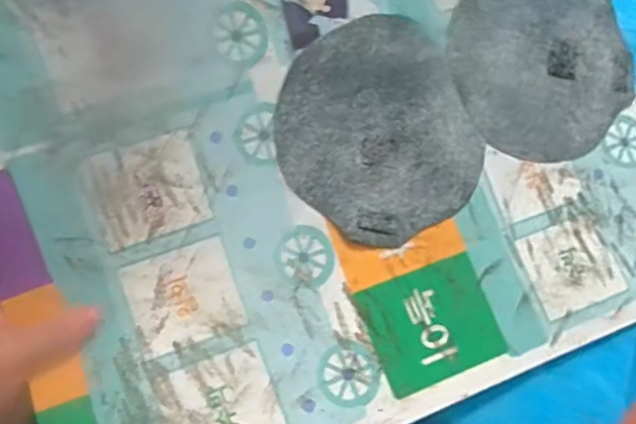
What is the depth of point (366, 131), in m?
0.420
